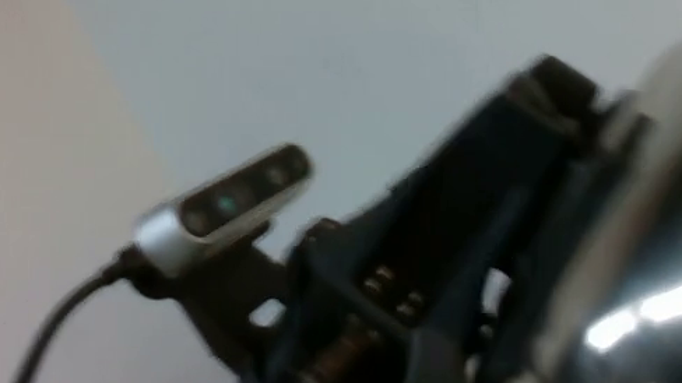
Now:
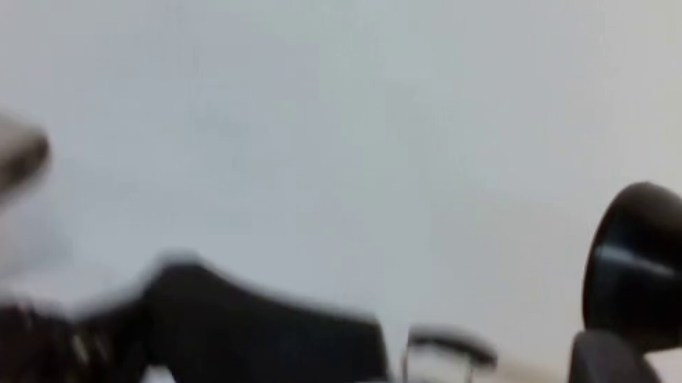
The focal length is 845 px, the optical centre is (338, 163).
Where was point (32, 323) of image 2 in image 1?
moved
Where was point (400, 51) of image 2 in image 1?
[570, 42]
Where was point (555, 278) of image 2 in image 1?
out of view
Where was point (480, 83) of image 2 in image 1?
[661, 42]
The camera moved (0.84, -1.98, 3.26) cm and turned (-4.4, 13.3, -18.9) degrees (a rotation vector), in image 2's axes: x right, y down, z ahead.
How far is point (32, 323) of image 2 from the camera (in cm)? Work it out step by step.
Same point in image 1: it moved, so can't triangulate
Depth ~ 23.7 cm
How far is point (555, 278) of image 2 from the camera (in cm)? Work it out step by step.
Same point in image 1: out of view, so can't triangulate
Depth ~ 64.1 cm
